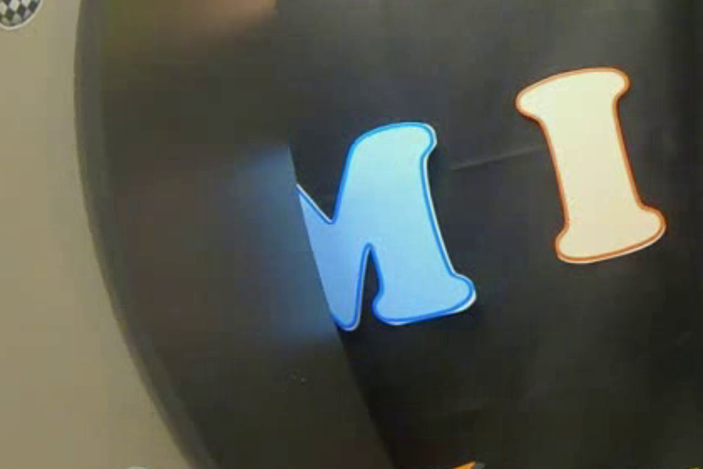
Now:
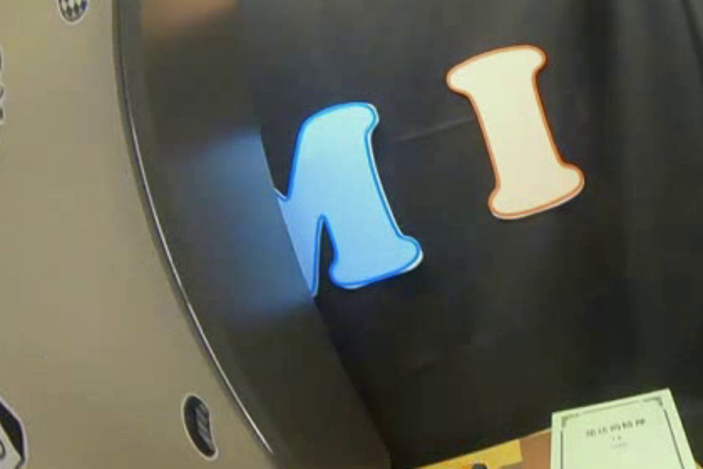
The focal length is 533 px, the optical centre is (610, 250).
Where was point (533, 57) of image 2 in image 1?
[614, 81]
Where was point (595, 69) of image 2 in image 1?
[684, 98]
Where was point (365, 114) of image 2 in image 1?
[422, 137]
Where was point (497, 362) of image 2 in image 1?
[550, 417]
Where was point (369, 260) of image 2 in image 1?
[416, 297]
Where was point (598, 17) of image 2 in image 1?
[690, 39]
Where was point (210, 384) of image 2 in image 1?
[166, 451]
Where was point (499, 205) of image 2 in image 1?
[567, 247]
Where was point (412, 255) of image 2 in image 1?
[464, 295]
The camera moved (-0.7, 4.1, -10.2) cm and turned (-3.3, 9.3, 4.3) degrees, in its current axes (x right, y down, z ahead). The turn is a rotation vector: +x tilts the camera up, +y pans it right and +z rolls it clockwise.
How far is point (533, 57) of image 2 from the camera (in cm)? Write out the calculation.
Match in image 1: (614, 81)
Lens distortion: too large to triangulate
Depth by eye ≈ 83.8 cm
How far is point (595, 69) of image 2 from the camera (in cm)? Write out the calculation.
Match in image 1: (684, 98)
Lens distortion: too large to triangulate
Depth by eye ≈ 88.3 cm
